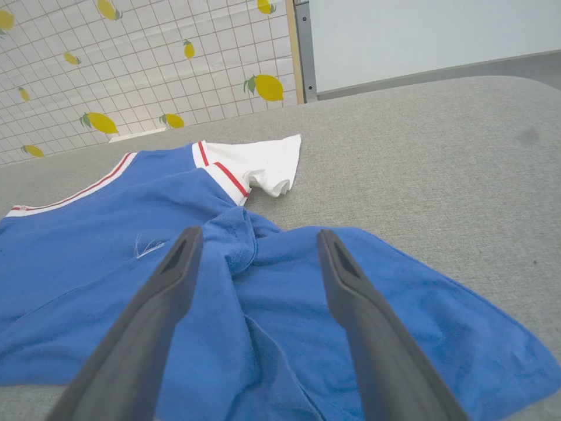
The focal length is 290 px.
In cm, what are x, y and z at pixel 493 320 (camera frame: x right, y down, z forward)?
(11.6, 6.0, 16.7)

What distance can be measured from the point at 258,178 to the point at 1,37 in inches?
36.37

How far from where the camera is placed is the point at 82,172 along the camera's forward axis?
0.353 m

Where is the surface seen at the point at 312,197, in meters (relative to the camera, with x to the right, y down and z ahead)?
(0.029, -0.012, 0.263)

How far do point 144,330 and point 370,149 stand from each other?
279 millimetres

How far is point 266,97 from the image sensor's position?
0.808m

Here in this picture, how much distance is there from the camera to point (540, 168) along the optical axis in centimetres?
25.9

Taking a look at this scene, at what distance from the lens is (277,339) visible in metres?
0.180

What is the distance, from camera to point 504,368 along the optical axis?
6.00 inches

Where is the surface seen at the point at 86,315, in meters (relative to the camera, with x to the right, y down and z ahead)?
(-0.142, 0.077, 0.194)

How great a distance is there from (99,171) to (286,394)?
339 millimetres

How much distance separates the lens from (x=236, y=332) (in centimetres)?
16.6

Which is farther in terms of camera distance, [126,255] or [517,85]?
[517,85]

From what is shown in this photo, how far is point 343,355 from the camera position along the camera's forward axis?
0.171 metres

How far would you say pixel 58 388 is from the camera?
176 mm

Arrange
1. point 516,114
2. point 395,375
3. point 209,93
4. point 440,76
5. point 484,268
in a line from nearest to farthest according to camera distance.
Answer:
point 395,375 → point 484,268 → point 516,114 → point 209,93 → point 440,76

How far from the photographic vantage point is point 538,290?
0.189 meters

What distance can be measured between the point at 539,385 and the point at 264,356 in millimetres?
139

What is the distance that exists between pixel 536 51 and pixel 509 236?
1031 mm

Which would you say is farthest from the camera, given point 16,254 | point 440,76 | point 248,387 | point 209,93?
point 440,76

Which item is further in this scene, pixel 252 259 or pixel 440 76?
pixel 440 76

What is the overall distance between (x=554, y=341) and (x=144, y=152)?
0.384 meters

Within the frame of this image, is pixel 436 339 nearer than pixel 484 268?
Yes
